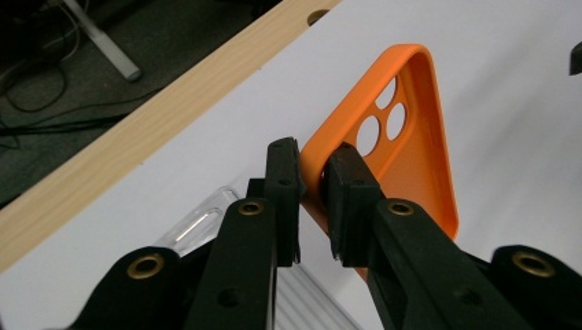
(1) Point (x=538, y=230): less than 100 mm from camera?
Solution: No.
(2) Point (x=35, y=315): less than 510 mm from camera?
Solution: Yes.
(3) Point (x=39, y=241): less than 800 mm from camera?
Solution: Yes.
(4) Point (x=154, y=92): less than 900 mm from camera?
Solution: No.
(5) Point (x=124, y=25): less than 3000 mm from camera?
Solution: Yes.
